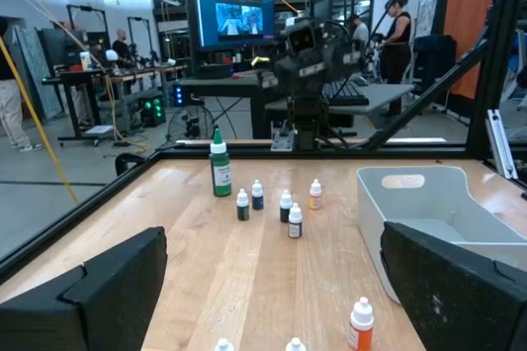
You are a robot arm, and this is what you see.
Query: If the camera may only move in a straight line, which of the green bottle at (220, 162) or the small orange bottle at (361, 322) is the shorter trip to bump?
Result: the small orange bottle
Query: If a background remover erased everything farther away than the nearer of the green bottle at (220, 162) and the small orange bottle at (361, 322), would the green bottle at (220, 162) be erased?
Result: yes
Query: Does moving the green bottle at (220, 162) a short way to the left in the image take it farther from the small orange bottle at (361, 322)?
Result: yes
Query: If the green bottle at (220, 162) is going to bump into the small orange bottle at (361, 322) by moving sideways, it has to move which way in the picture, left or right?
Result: right
